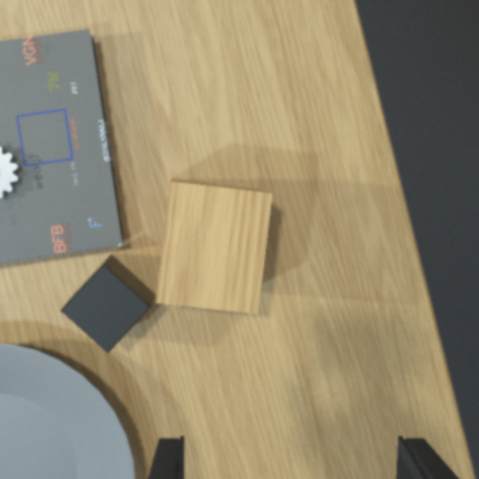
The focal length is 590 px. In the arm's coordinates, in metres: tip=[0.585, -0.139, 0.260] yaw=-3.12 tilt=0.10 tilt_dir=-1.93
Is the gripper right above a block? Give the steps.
Block: at (214, 246)
Where the gripper would land: (220, 275)
Error right in the image ≈ -0.004 m
Error up in the image ≈ 0.017 m
Image right, in the arm's axes = (cos(yaw), sin(yaw)) = (cos(-3.12), sin(-3.12)) = (-1.000, -0.022)
Image up, in the arm's axes = (-sin(yaw), cos(yaw)) = (0.022, -1.000)
Move = error right · image right + error up · image up = -0.004 · (-1.000, -0.022) + 0.017 · (0.022, -1.000) = (0.004, -0.017) m
Goal = tip + move = (0.585, -0.139) + (0.004, -0.017) = (0.589, -0.156) m
Length of the move = √(0.004² + (-0.017)²) = 0.017 m
Lined up (within 0.02 m)? 0.017 < 0.02, so yes
